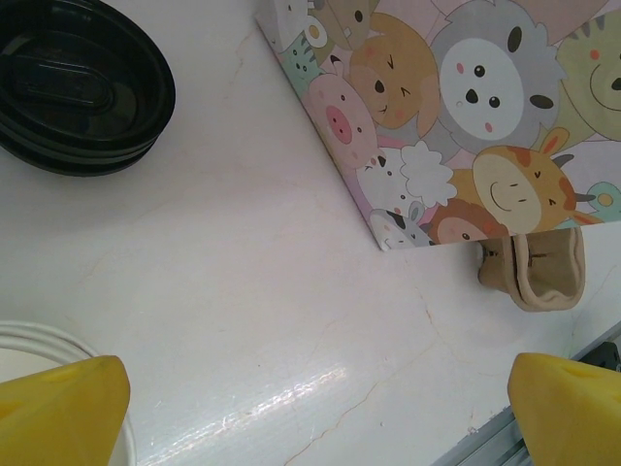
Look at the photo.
Estimate the true distance between the surface at 548,237 and the surface at 455,89.
Answer: 26.7 cm
From this vantage point, how far off is the surface at 539,119?
Answer: 16.3 cm
how far away is the surface at 590,243 from the camera in this shot
Answer: 49.4 cm
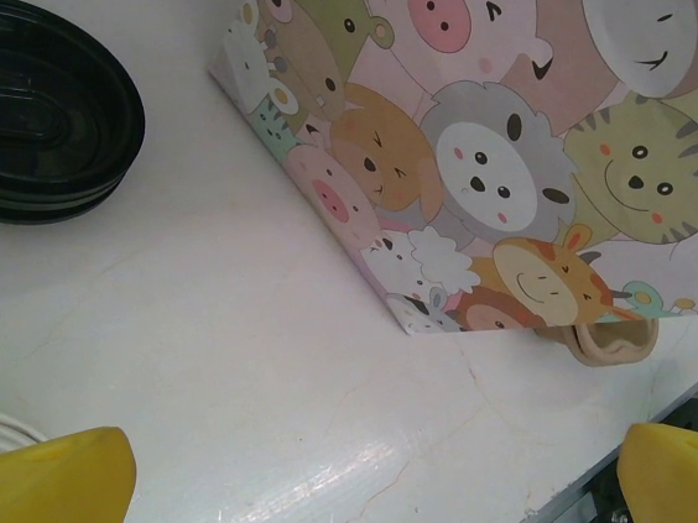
Estimate the true distance between the surface at 296,271 and the surface at 650,108.
Answer: 20.2 cm
From this vantage point, how far off is the surface at 296,271?
Answer: 29.5 cm
how far away is the surface at 504,445 from the camera in this shot
Answer: 35.5 cm
